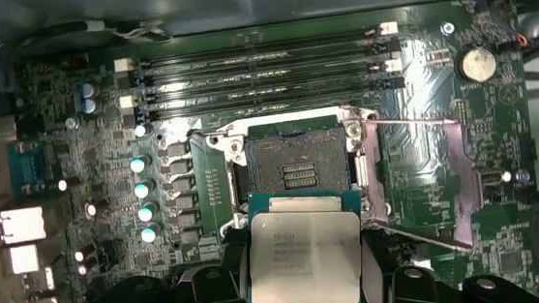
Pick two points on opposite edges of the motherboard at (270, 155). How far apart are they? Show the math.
Physical size ≈ 30.7 cm
Edge pixels: (10, 167), (533, 144)
Apparent size = √((533 − 10)² + (167 − 144)²) = 524 px
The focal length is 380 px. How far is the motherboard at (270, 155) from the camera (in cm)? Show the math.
Distance = focal length × physical size / apparent size = 380 × 30.7 / 524 = 22.3 cm
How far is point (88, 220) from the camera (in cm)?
22.8
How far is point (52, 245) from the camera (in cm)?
21.4
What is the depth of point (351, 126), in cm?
22.3
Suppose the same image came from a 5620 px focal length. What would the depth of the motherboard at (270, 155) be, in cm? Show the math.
Distance = focal length × physical size / apparent size = 5620 × 30.7 / 524 = 329.3 cm
